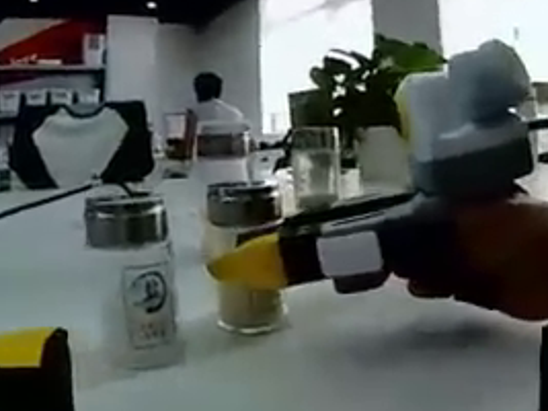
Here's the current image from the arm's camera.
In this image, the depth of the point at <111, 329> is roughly 0.209 m.
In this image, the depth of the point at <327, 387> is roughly 0.190 m.
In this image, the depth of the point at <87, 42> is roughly 4.491 m.
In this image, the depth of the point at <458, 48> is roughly 2.458 m.
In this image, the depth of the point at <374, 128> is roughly 0.992 m.
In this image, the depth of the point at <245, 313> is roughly 0.250 m.
